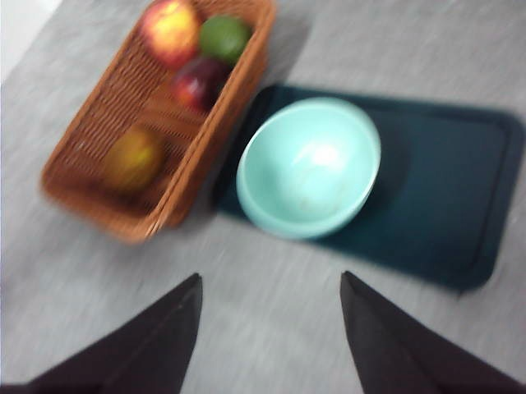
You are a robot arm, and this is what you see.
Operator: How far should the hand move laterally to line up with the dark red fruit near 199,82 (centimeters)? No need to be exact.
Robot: Left by 7 cm
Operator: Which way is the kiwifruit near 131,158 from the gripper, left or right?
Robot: Left
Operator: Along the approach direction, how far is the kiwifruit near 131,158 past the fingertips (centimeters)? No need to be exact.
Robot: Around 28 cm
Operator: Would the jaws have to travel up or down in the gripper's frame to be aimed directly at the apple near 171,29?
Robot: Up
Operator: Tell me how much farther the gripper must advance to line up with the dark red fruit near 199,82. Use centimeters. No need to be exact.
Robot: Around 31 cm
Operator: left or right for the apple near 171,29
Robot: Left
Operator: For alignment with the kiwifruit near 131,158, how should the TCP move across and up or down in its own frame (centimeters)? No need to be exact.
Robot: Left by 15 cm / down by 4 cm
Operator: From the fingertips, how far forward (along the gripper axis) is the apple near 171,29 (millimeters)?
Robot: Around 374 mm
